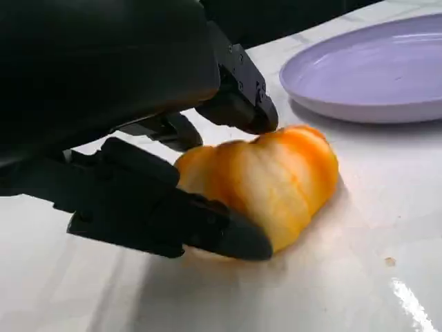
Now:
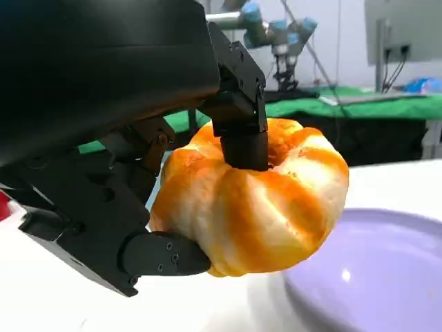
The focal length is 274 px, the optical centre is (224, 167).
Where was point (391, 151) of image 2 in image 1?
out of view
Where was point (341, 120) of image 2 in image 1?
out of view
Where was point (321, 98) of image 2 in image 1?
out of view
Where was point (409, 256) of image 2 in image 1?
[430, 58]
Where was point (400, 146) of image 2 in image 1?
out of view
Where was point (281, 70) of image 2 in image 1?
out of view
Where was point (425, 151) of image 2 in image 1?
out of view
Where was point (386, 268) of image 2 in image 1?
[403, 74]
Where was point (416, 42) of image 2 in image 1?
out of view
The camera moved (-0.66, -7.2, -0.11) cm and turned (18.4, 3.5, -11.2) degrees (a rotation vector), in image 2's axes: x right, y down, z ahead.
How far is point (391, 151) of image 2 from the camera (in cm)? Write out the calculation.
In image 1: out of view, so can't triangulate
Depth by eye ≈ 89.1 cm
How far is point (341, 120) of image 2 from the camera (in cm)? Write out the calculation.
In image 1: out of view, so can't triangulate
Depth by eye ≈ 87.3 cm
